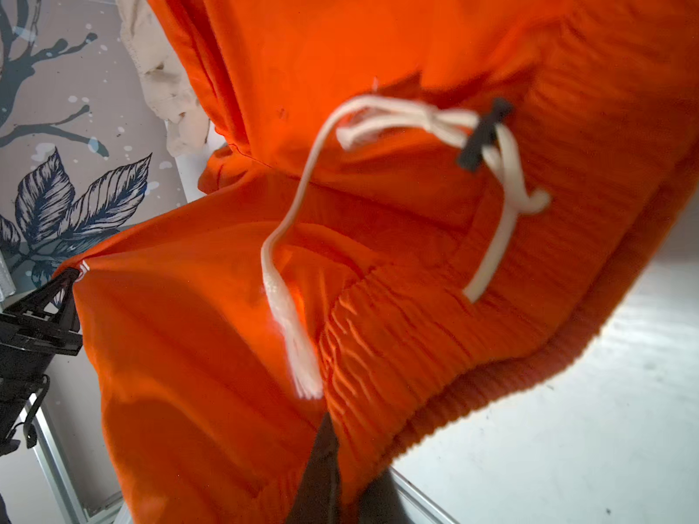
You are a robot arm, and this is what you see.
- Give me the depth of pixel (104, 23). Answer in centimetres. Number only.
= 62.4
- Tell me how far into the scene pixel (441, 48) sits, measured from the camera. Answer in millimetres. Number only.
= 126
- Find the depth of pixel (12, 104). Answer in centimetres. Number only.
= 55.3
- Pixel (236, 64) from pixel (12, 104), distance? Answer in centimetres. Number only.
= 63.3
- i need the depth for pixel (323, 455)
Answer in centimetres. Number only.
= 7.3
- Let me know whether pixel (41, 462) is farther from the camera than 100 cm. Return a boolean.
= false
